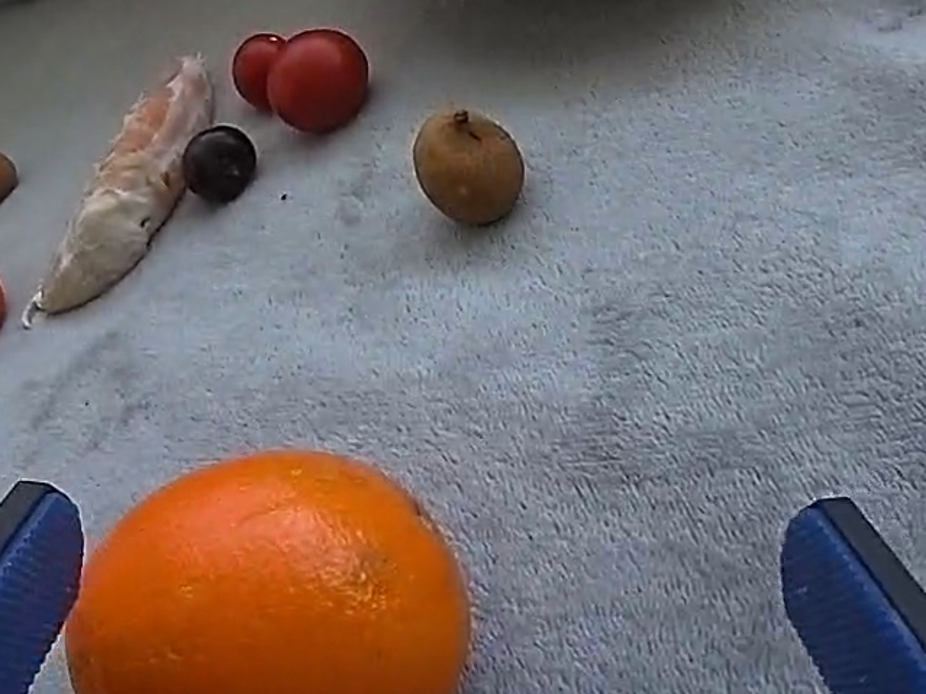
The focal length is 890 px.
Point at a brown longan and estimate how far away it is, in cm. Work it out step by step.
Location: (468, 165)
Edge pixels: (424, 123), (511, 210)
Size in the image = √((511 - 424)² + (210 - 123)²) = 123 px
Actual size ≈ 3.1 cm
Distance from the camera = focal length · actual size / size in the image = 890 · 3.1 / 123 = 22.4 cm
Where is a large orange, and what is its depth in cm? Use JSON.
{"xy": [268, 629], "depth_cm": 12.3}
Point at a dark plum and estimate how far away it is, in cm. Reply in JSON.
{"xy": [218, 162], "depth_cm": 27.9}
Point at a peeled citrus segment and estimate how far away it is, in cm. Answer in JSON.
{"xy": [131, 191], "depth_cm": 28.2}
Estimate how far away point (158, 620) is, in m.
0.125
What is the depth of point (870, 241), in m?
0.172
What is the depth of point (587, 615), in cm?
15.4
